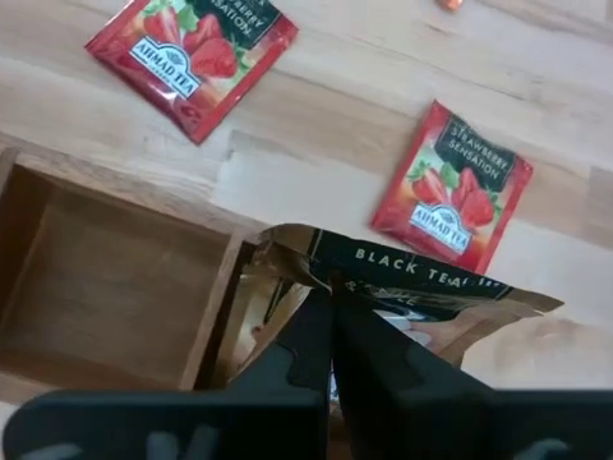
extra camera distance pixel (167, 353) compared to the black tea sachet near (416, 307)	5.5cm
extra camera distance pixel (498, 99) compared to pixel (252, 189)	3.3cm
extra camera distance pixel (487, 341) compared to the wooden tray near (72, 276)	4.4cm
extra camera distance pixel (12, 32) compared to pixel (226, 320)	3.6cm
